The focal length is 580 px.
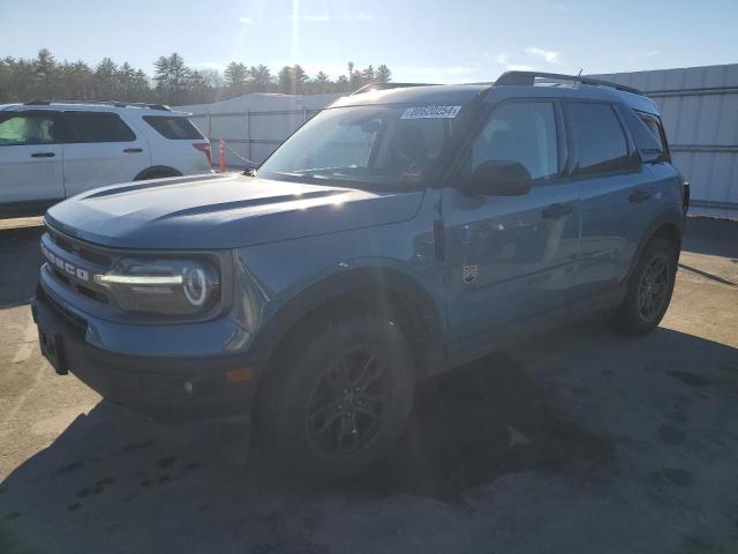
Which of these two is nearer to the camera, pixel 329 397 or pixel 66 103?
pixel 329 397

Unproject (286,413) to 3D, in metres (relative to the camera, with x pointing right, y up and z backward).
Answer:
(-0.35, -0.58, -2.48)

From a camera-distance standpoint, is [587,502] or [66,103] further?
[66,103]

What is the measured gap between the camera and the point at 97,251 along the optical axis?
8.07 ft

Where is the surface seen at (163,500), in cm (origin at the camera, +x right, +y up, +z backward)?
(-94, -102, -268)

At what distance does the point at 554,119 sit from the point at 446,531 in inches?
101

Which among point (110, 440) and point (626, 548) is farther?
point (110, 440)

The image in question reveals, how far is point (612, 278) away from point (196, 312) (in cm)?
311

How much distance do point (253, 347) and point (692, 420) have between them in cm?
275

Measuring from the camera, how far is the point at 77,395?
370 cm

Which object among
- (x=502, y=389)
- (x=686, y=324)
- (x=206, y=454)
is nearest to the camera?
(x=206, y=454)

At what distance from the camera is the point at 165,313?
2.31m

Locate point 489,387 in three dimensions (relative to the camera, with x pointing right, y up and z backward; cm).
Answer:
(80, -73, -389)

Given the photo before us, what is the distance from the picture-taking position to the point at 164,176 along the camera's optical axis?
8891 mm

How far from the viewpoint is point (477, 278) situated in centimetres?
310

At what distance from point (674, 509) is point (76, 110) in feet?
29.0

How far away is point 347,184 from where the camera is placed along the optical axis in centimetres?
320

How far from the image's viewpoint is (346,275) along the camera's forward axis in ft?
8.42

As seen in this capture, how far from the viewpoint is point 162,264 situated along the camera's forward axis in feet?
7.55

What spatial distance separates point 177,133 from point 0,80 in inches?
2082

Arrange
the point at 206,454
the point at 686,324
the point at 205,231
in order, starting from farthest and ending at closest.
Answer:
the point at 686,324
the point at 206,454
the point at 205,231

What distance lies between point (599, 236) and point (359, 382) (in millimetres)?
2135

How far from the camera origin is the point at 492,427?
3.36 metres
